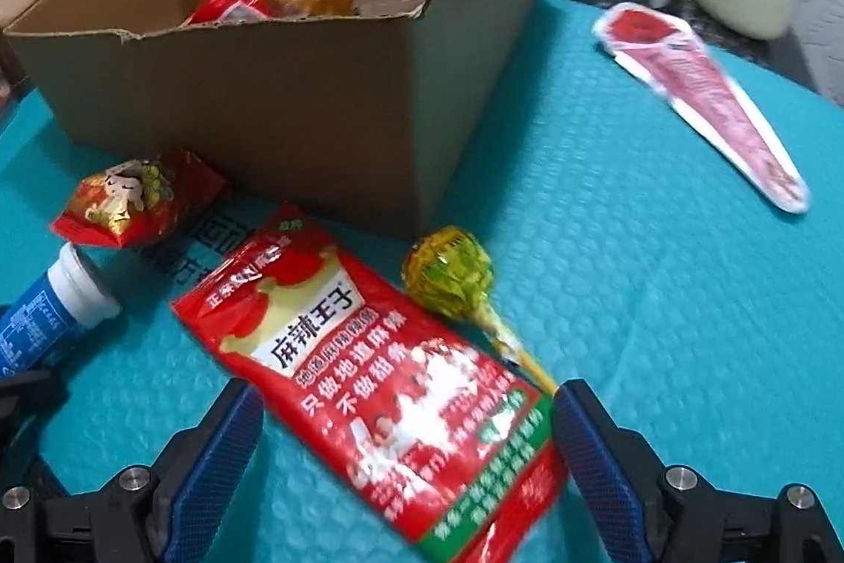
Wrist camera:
Input: right or left: where does the pink packet located at column 658, row 49 have to go to get to the red spicy-strip snack packet located at column 427, row 427?
Options: left | right
Output: left
Input: To get the red spicy-strip snack packet located at column 427, row 427 to the pink packet located at column 658, row 49, which way does it have to go in the frame: down or up?
Options: up | down
Output: up
Input: The pink packet located at column 658, row 49 is the goal; which way does the red spicy-strip snack packet located at column 427, row 427 move relative to the camera: farther or closer?
Options: closer | farther
Output: farther
Input: In terms of width, is the red spicy-strip snack packet located at column 427, row 427 smaller than 3.6 cm?
Options: No | Yes
Output: No
